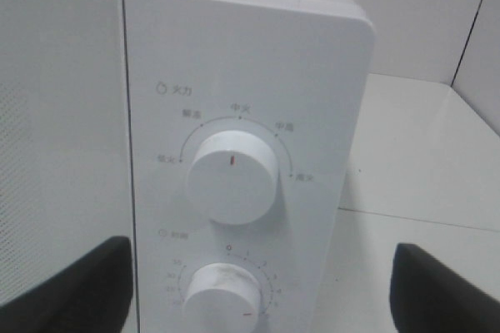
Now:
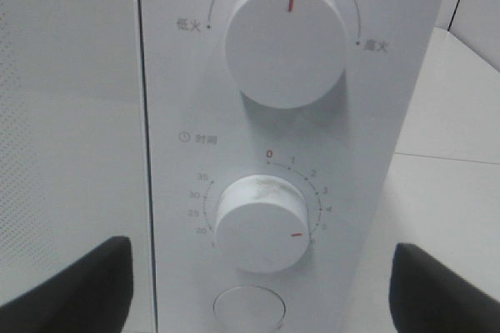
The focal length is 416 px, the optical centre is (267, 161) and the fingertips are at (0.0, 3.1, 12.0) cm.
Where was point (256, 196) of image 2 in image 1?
[215, 283]
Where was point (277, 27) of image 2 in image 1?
[223, 173]
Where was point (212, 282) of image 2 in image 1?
out of view
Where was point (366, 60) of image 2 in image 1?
[298, 186]
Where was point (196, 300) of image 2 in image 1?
out of view
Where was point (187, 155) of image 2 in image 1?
[165, 246]
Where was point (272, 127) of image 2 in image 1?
[230, 229]
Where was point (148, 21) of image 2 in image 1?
[137, 155]
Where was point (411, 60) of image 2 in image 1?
[332, 185]
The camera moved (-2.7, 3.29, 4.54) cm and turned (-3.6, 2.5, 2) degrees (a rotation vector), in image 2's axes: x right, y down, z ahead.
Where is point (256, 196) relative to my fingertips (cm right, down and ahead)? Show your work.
Same point in image 1: (215, 283)
Lens distortion: small
Without the rotation = (215, 283) rotated by (3.6, -2.5, -2) degrees = (201, 258)
Disparity in y = 258 − 196 = 62 px
Pixels from centre = 258 − 161 = 97 px
Depth = (focal length × move down − pixels from centre × move ahead) ÷ disparity = (416 × 3.29 − 97 × 4.54) ÷ 62 = (1368.64 − 440.38) ÷ 62 = 928.26 ÷ 62 = 15.0 cm
Right of the camera = (x − centre x) × depth ÷ focal length = (256 − 267) × 15.0 ÷ 416 = -0.4 cm
Down from the camera = (y − centre y) × depth ÷ focal length = (196 − 161) × 15.0 ÷ 416 = 1.3 cm
From the fingertips = (right, down, depth) − fingertips = (-0.4, 1.3, 15.0) − (0.0, 3.1, 12.0) = (-0.4, -1.8, 3.0) cm
Between the fingers? no
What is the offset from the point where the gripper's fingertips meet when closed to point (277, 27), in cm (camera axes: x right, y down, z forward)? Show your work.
Same point in image 1: (223, 173)
Lens distortion: small
Without the rotation = (223, 173) rotated by (3.6, -2.5, -2) degrees = (205, 149)
Disparity in y = 149 − 27 = 122 px
Pixels from centre = 149 − 161 = -12 px
Depth = (focal length × move down − pixels from centre × move ahead) ÷ disparity = (416 × 3.29 − (-12) × 4.54) ÷ 122 = (1368.64 − (-54.48)) ÷ 122 = 1423.12 ÷ 122 = 11.7 cm
Right of the camera = (x − centre x) × depth ÷ focal length = (277 − 267) × 11.7 ÷ 416 = 0.3 cm
Down from the camera = (y − centre y) × depth ÷ focal length = (27 − 161) × 11.7 ÷ 416 = -3.8 cm
From the fingertips = (right, down, depth) − fingertips = (0.3, -3.8, 11.7) − (0.0, 3.1, 12.0) = (0.3, -6.9, -0.3) cm
Between the fingers? no
